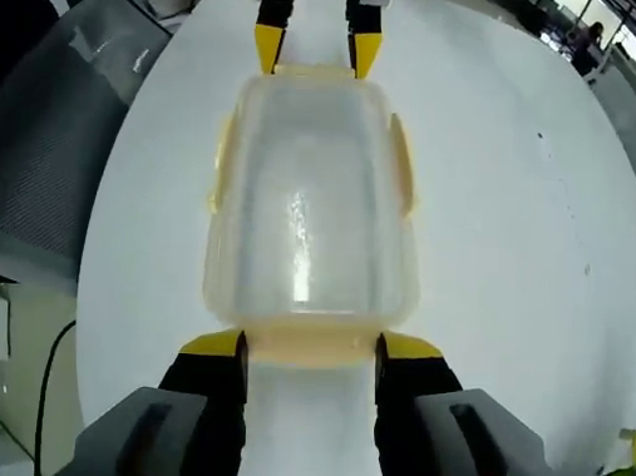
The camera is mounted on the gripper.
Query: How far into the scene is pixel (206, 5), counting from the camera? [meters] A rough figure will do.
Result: 0.35
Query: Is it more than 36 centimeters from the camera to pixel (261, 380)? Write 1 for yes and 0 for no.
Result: 0
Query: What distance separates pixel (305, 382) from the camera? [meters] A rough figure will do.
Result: 0.18
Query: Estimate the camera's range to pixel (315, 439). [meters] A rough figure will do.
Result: 0.16
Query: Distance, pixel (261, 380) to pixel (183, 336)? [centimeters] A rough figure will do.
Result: 7
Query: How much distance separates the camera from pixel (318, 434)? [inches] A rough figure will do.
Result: 7
